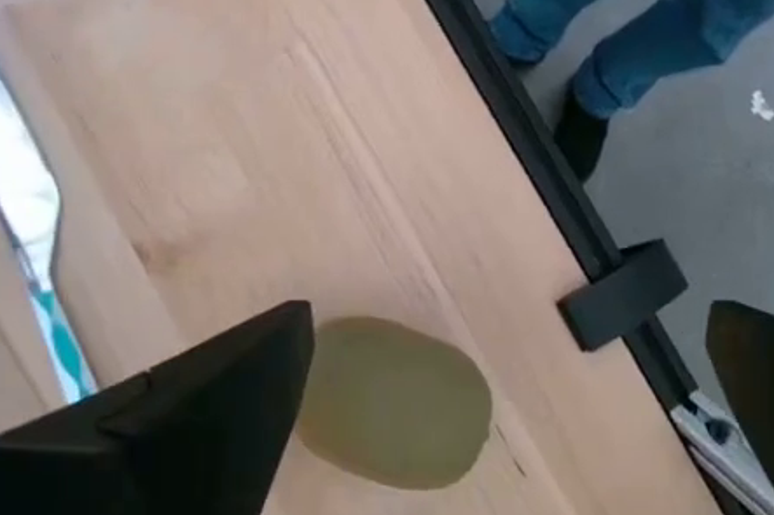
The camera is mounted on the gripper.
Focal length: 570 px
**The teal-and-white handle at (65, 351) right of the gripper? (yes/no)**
No.

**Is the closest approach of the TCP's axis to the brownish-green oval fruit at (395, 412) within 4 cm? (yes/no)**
No.

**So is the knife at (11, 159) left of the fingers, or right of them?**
Left, no doubt.

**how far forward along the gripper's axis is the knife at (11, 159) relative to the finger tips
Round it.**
Roughly 9 cm.

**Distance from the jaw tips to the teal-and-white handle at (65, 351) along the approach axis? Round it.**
About 6 cm along the axis.

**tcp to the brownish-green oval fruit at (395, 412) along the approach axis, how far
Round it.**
4 cm.

